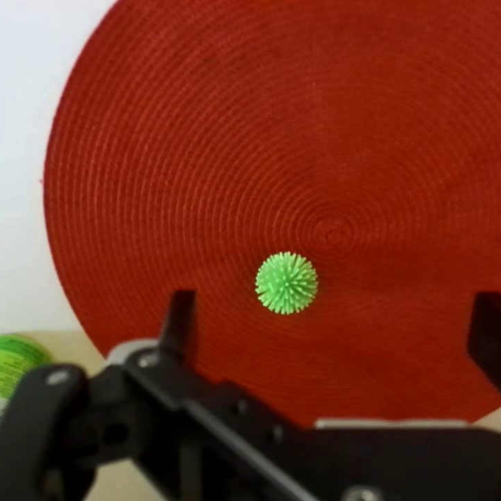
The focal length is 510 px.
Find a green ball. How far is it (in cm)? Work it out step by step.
Location: (286, 273)
Opposite edges: (257, 272), (314, 294)
Size in pixels = √((314 − 257)² + (294 − 272)²) = 61 px
Actual size ≈ 3.8 cm
Depth = focal length × actual size / size in pixels = 510 × 3.8 / 61 = 31.8 cm
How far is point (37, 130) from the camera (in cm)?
31.7
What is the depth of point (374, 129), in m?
0.30
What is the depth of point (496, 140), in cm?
30.5
